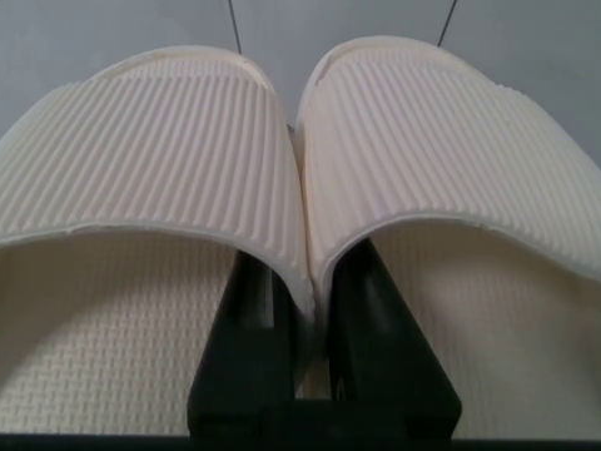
does the spot at column 180, row 85 sit further than 20 cm away from the lens
Yes or no?
=> No
does the spot at column 380, row 92 sit further than 30 cm away from the lens
Yes or no?
=> No
does the spot at column 377, row 70 sit further than 10 cm away from the lens
Yes or no?
=> Yes
does the spot at column 254, row 114 sit further than 20 cm away from the lens
Yes or no?
=> No
does the spot at column 130, row 87 sit further than 9.1 cm away from the lens
Yes or no?
=> Yes
